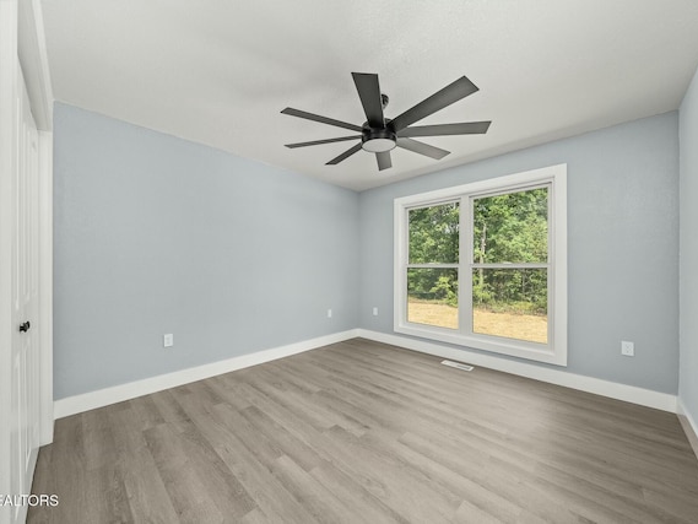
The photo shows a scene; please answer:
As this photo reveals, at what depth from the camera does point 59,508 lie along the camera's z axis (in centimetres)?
142

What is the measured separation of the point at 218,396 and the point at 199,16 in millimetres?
2776

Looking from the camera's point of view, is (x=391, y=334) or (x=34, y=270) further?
(x=391, y=334)

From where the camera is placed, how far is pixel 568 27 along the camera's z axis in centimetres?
166

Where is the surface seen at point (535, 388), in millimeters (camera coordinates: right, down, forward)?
(1816, 1237, 2931)

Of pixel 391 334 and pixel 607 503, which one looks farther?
pixel 391 334

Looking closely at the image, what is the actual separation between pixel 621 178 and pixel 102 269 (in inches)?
184

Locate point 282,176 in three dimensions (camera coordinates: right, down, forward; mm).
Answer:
(-879, -1126, 3841)

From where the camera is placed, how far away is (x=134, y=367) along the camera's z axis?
8.58 ft

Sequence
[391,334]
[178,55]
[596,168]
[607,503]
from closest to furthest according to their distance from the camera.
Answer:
[607,503]
[178,55]
[596,168]
[391,334]

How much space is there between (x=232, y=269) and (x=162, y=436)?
5.68ft

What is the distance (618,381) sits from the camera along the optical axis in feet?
8.94

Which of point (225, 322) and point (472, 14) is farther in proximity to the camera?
point (225, 322)

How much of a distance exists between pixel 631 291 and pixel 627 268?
0.69ft

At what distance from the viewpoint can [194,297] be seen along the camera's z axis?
9.91ft

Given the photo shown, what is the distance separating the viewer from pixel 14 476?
1.12 metres

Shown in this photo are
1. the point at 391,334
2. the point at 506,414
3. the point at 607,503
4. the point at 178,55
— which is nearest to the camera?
the point at 607,503

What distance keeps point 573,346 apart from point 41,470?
13.8 feet

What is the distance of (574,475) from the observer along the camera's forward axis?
5.66ft

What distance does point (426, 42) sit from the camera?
68.9 inches

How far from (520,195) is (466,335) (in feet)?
5.85

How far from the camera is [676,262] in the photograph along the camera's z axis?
2.52 meters

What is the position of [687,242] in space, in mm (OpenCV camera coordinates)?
(2529, -146, 2279)
